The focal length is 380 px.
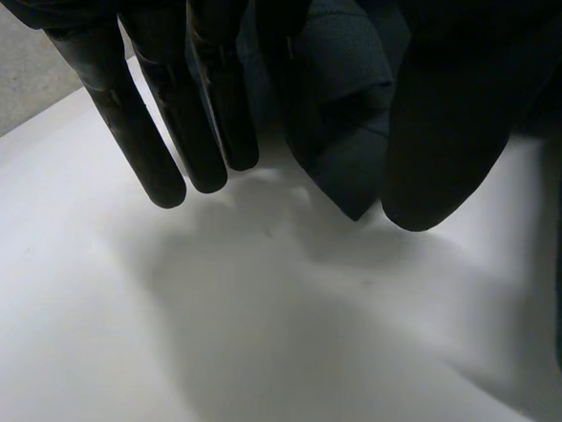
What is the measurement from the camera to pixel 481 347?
0.327ft

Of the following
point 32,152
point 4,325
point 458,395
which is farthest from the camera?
point 32,152

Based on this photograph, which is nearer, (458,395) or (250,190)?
(458,395)

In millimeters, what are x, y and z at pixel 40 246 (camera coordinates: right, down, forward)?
(-143, 21, 219)

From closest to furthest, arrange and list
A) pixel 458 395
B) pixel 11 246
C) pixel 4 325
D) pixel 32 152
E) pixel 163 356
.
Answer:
pixel 458 395 → pixel 163 356 → pixel 4 325 → pixel 11 246 → pixel 32 152

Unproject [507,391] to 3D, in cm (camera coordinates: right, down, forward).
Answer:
(5.5, 4.4, 9.1)

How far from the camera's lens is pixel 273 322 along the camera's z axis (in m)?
0.123

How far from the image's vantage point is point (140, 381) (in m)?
0.123

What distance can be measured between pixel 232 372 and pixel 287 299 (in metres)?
0.030

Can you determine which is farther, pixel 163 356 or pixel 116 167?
pixel 116 167

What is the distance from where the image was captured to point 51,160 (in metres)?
0.338

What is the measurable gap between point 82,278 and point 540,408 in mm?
183

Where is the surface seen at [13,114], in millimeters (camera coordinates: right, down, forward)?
(-369, -133, 511)

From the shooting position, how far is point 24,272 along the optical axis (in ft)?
0.669

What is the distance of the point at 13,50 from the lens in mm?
491

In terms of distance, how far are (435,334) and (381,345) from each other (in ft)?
0.050

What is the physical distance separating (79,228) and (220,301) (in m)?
0.128

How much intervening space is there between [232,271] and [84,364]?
2.56 inches

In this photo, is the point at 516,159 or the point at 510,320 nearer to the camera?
the point at 510,320

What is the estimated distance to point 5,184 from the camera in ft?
1.106

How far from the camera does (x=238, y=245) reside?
0.516 feet

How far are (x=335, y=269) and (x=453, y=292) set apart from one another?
0.124ft

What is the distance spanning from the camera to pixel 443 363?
9.9 cm
